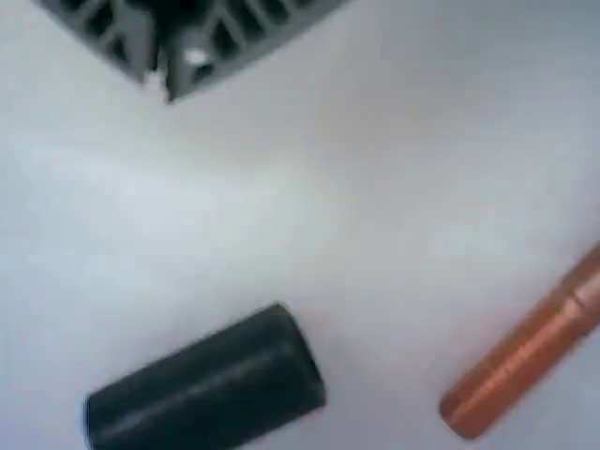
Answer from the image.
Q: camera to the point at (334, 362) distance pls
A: 0.158 metres
